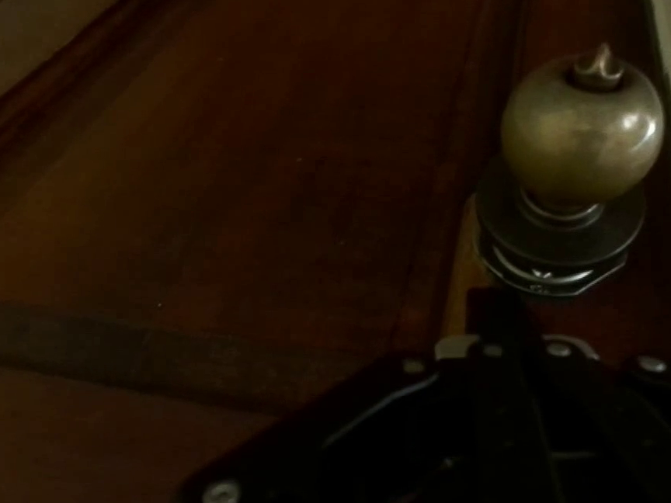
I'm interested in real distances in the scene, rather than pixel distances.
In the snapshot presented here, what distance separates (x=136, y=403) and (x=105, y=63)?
285 millimetres

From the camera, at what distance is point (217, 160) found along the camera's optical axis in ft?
1.07

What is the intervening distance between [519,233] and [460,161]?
98 mm

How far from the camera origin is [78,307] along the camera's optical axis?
26.3 cm

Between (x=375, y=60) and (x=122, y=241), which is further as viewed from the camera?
(x=375, y=60)

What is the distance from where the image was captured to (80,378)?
0.777 ft

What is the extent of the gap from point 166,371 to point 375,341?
0.274 ft

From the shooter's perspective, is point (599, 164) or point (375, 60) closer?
point (599, 164)

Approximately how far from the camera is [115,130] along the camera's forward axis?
0.35 metres

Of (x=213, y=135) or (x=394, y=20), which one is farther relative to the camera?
(x=394, y=20)

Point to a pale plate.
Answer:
[456, 346]

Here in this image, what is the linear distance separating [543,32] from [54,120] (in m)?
0.31

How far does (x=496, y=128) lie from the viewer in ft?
1.04

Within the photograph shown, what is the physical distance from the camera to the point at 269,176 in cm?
31.1

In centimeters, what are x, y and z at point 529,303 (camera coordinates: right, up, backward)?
(7.5, -2.0, -21.3)

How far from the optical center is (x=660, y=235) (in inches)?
8.99

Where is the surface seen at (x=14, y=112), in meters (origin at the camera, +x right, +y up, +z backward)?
(-0.191, 0.083, -0.365)

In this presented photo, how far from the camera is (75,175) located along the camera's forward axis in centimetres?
32.8
